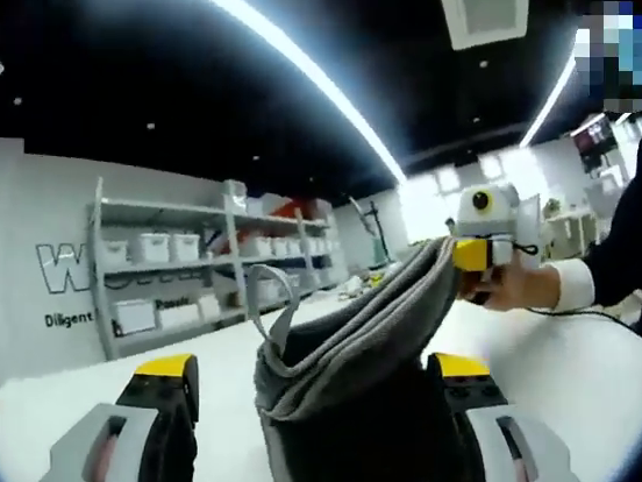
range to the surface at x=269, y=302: 10.2 feet.
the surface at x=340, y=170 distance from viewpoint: 15.7 feet.
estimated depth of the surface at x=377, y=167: 16.5 feet.
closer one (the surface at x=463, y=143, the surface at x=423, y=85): The surface at x=423, y=85.
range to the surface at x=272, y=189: 14.9 feet.
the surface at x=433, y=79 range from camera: 8.1 feet.
